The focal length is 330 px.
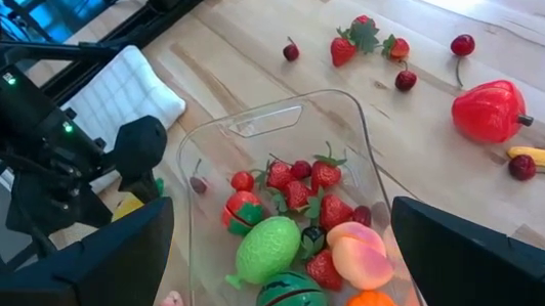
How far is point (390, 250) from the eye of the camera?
1.046 feet

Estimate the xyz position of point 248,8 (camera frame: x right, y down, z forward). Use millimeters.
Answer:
(-40, -240, 551)

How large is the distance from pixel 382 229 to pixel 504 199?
114 mm

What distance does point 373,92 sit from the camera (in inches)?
16.07

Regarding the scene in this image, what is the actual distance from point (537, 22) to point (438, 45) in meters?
0.106

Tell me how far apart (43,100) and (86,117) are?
21.8cm

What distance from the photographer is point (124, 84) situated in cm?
48.6

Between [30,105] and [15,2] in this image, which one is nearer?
[30,105]

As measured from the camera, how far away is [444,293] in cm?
8.5

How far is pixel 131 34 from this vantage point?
565 mm

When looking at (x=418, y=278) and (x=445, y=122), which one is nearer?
(x=418, y=278)

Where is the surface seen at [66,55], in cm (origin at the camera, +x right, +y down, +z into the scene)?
(-31.9, -15.0, 50.0)

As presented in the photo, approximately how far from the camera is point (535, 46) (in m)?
0.380

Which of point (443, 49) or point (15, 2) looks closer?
point (443, 49)

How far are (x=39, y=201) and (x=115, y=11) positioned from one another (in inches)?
20.76

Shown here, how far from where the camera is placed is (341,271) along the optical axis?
0.285m

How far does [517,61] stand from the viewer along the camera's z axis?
14.82 inches

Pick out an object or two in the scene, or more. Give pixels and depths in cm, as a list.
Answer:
- green fruit [266,249]: 30.1 cm
